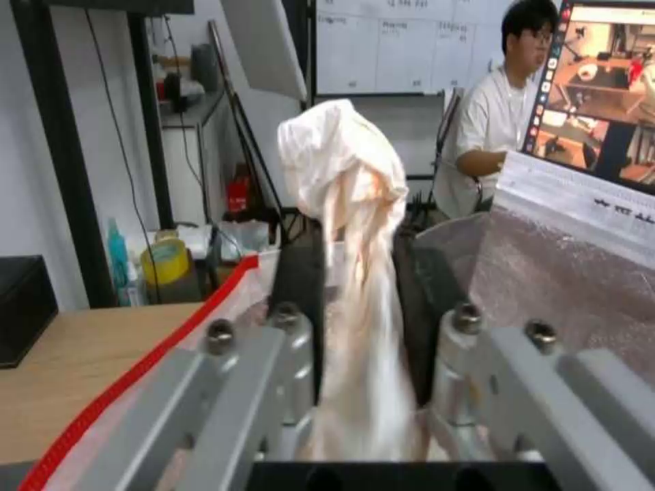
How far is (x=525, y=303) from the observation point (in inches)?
10.87

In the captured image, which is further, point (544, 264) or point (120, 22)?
point (120, 22)

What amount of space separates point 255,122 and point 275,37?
132.1cm

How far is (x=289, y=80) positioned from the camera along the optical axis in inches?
60.58

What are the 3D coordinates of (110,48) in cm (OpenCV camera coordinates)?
(-68.1, -46.4, 103.1)

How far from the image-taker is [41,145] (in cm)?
71.7

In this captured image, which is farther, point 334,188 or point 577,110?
point 577,110

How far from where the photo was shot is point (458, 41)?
8.425 ft

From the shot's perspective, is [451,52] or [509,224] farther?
[451,52]

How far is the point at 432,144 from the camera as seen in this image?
2988 mm

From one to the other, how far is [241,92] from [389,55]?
1154mm

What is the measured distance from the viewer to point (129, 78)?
115.3 centimetres

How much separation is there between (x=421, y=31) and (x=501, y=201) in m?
2.574

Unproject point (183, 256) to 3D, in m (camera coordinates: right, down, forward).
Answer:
(-0.415, 0.023, 0.948)

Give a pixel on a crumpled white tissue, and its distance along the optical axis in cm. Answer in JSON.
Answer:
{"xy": [355, 225], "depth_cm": 13.1}

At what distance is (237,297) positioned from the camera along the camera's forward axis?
0.205 meters

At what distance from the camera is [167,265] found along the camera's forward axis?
914 mm

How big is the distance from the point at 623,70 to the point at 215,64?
2.154 meters
